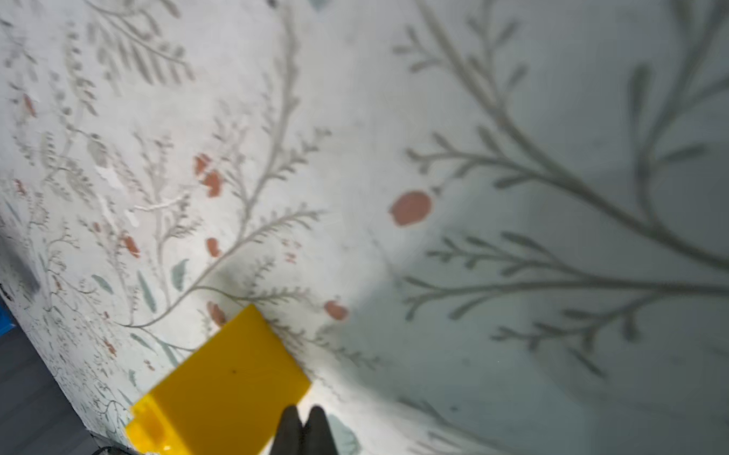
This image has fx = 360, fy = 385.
Camera distance of the spot at (x=25, y=203)?
=> 22.1 centimeters
what is distance of the spot at (x=612, y=180) to the camera
=> 5.3 centimeters
Quick check: how far is the spot at (x=446, y=209) from the yellow brick near (x=221, y=401)?
=> 7.6 centimeters
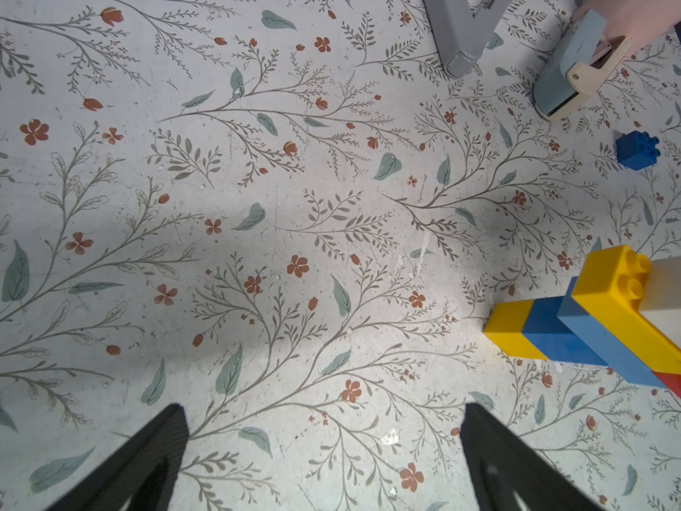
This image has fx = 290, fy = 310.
Camera distance of the blue block near (x=603, y=336)?
=> 17.9 centimeters
what is distance of the spot at (x=6, y=139) to the camera
=> 17.4 centimeters
Quick check: how far is the blue block near (x=603, y=336) from the spot at (x=72, y=209)?
=> 34.0 centimeters
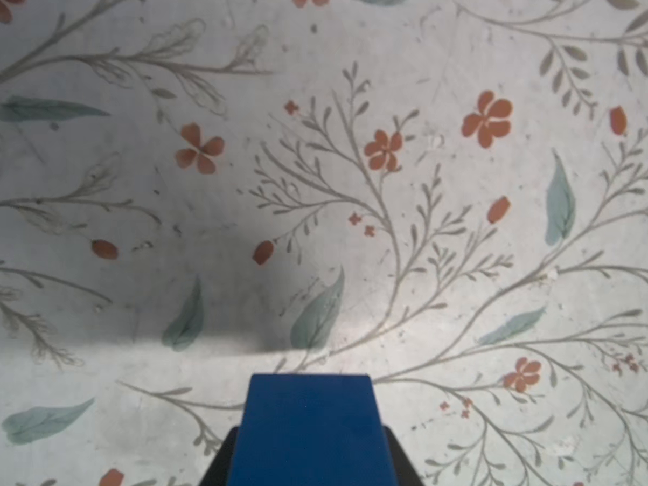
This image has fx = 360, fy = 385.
Camera distance of the blue lego brick near (x=309, y=470)?
=> 6.8 centimeters
what is distance of the spot at (x=395, y=29) to the camera
=> 11.0 centimeters
Quick check: how far is the blue lego brick near (x=309, y=470) from the spot at (x=338, y=3)?
=> 11.2 centimeters
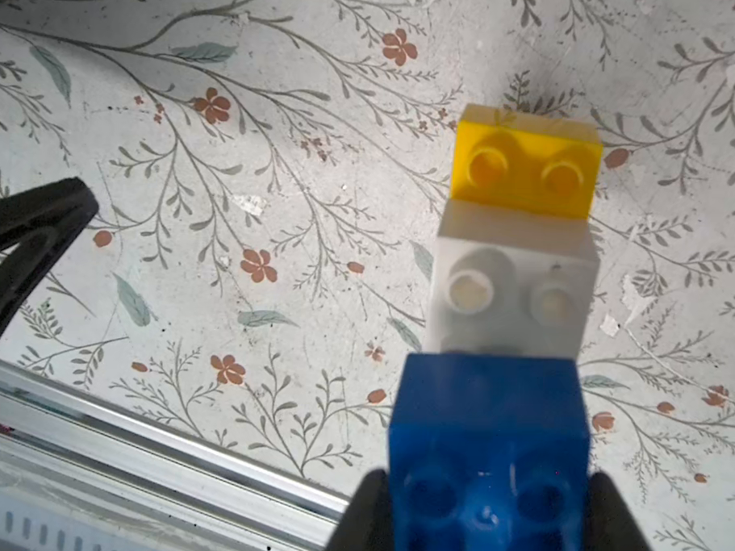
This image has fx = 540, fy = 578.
Camera distance of the white brick near (x=512, y=290)?
=> 10.4 centimeters
what is distance of the spot at (x=628, y=2) to the camera
=> 18.4 centimeters
Quick check: how far is the yellow brick near (x=525, y=172) from the blue brick near (x=488, y=423)?
=> 5.1 centimeters
